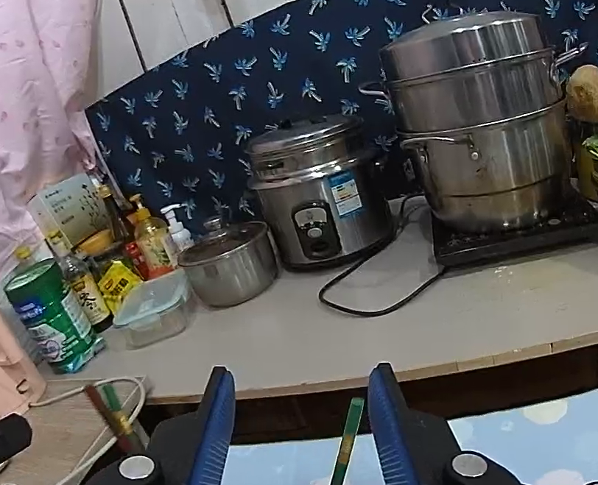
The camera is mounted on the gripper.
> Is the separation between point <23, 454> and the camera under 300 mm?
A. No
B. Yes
A
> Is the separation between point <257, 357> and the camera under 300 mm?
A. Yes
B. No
B
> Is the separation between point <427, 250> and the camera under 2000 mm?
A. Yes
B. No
A
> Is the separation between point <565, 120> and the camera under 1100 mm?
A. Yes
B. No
A
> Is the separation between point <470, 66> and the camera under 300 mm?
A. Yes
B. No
B
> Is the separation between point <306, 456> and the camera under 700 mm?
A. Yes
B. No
A
